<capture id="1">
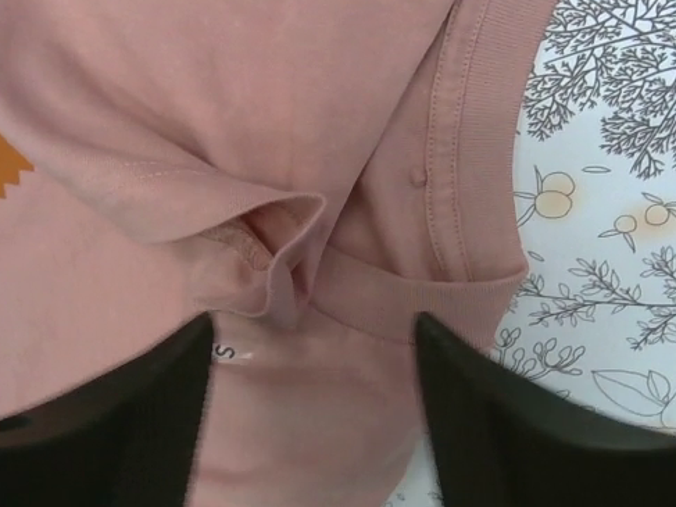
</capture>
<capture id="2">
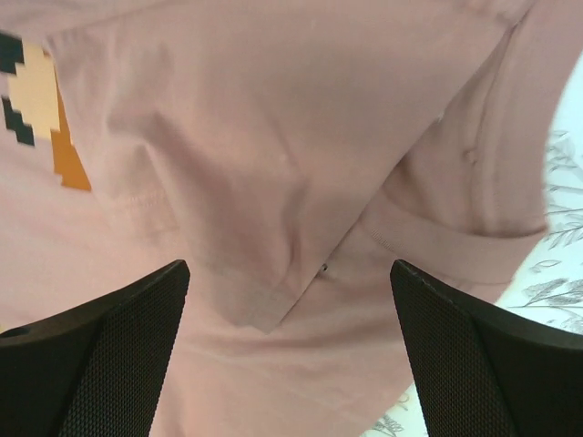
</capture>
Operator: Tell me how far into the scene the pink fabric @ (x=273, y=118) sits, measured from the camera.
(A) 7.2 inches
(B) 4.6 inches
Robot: (A) 7.2 inches
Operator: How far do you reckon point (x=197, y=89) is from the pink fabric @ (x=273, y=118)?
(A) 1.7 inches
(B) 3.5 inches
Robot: (A) 1.7 inches
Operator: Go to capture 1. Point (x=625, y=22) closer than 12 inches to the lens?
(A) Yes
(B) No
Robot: (A) Yes
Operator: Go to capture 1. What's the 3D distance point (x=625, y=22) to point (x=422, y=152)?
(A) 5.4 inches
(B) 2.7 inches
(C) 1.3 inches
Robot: (B) 2.7 inches
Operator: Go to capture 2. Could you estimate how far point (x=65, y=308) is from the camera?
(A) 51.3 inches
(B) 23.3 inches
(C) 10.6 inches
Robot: (C) 10.6 inches
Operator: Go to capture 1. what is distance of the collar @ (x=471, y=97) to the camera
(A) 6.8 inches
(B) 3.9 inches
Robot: (A) 6.8 inches
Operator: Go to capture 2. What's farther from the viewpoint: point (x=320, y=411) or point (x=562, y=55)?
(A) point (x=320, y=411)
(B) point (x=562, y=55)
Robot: (A) point (x=320, y=411)
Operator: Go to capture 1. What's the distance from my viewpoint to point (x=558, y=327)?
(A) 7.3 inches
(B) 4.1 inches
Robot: (A) 7.3 inches
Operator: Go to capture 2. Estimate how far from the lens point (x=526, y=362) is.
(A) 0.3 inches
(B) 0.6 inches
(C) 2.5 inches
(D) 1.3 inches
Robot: (C) 2.5 inches
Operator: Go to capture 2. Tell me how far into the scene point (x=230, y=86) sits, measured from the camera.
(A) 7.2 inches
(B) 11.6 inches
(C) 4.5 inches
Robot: (A) 7.2 inches
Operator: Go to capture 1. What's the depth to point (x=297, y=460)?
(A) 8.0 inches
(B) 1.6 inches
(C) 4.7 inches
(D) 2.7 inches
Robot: (A) 8.0 inches
